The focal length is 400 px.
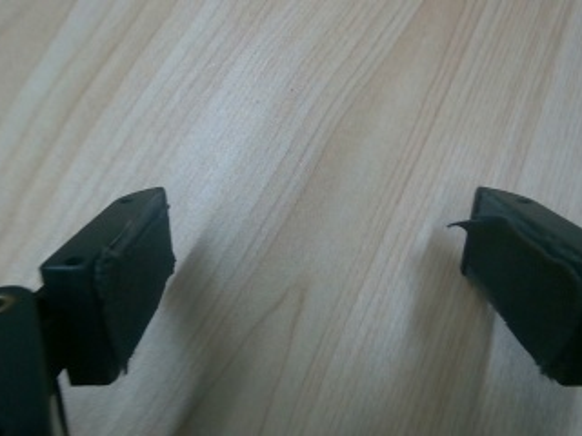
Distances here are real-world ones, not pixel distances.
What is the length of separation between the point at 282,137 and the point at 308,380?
6.9cm

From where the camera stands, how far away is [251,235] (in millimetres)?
109

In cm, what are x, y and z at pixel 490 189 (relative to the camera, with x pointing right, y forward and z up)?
(4.4, 8.6, 0.6)

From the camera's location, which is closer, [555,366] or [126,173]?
[555,366]

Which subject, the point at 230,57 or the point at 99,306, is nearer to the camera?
the point at 99,306

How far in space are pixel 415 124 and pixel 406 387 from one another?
75 mm

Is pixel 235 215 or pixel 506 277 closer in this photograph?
pixel 506 277

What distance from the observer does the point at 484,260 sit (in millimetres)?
84

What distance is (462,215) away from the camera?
0.110 metres

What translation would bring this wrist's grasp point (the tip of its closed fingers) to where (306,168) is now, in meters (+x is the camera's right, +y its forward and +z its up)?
(-0.005, 0.005, 0.017)

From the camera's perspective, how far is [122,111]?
12.6 cm

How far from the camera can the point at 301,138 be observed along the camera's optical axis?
12.0 centimetres

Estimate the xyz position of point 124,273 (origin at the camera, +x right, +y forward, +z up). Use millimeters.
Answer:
(-30, 71, -10)

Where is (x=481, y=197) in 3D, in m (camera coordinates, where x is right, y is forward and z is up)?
(0.042, 0.087, 0.005)

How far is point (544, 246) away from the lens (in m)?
0.067

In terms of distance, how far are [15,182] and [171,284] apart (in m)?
0.060

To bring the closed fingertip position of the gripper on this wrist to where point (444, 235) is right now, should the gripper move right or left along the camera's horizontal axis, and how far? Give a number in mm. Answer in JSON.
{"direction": "right", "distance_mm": 32}

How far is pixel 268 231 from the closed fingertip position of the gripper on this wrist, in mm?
16

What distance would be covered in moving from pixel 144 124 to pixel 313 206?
6.0 centimetres

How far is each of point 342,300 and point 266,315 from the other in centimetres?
2.0

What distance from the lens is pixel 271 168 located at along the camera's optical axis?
4.59 inches

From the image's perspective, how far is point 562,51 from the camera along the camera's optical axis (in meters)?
0.128

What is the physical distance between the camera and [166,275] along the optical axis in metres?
0.097

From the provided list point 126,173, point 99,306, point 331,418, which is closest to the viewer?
point 99,306

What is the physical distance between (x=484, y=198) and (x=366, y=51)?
7.1 cm

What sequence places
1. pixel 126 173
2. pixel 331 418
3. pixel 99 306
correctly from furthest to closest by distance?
pixel 126 173 → pixel 331 418 → pixel 99 306

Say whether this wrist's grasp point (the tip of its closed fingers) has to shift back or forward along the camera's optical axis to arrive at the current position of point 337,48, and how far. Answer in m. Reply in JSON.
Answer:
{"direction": "forward", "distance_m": 0.020}
